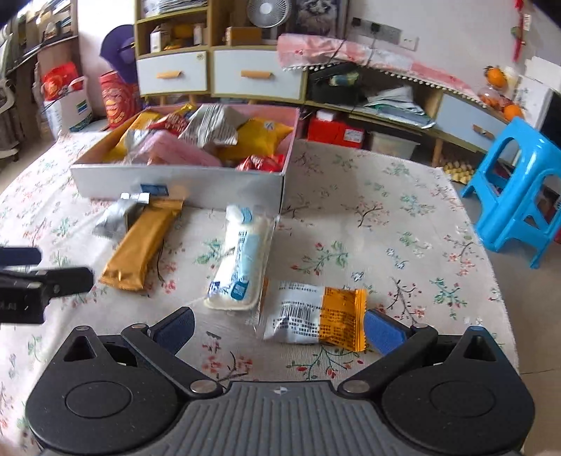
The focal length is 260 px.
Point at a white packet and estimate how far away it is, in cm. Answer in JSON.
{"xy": [236, 285], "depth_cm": 16.0}
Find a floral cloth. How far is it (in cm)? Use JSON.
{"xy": [384, 225], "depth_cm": 24.9}
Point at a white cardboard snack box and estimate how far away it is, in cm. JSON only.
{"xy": [203, 187], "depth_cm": 22.1}
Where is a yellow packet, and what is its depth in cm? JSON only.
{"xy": [125, 269], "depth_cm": 17.2}
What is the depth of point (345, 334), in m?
0.154
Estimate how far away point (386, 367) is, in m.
0.063
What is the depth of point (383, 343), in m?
0.106
